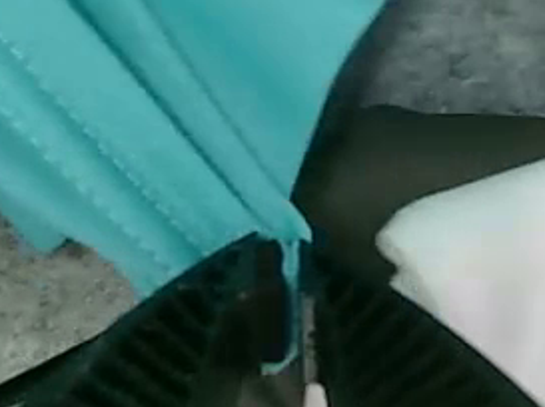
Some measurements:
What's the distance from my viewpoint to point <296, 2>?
15.1 cm

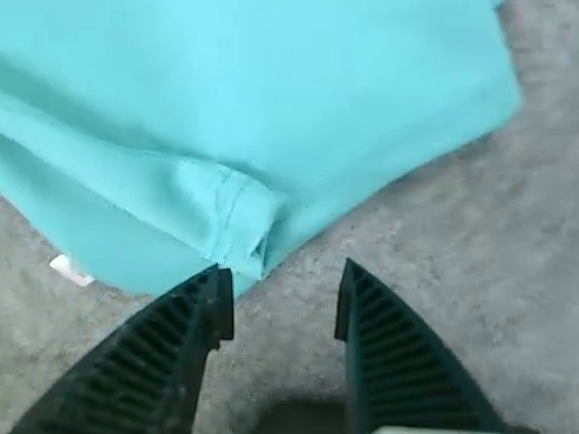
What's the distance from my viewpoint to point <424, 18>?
17.7 cm

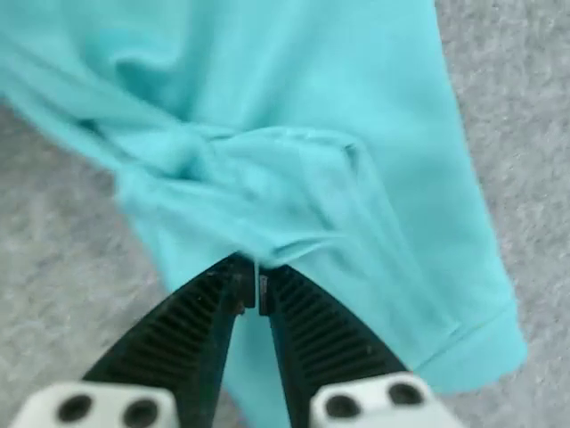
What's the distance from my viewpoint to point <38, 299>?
14.4 cm

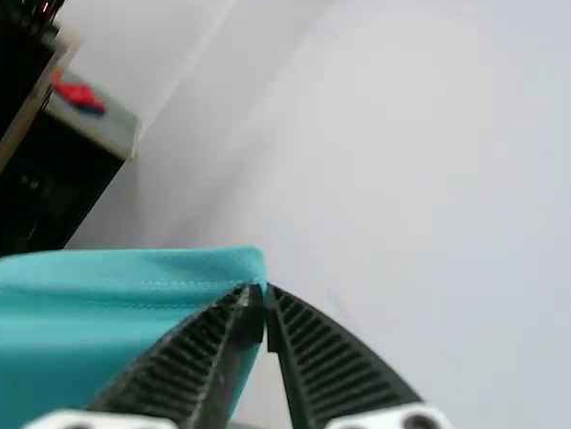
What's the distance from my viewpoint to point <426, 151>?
65.4 cm

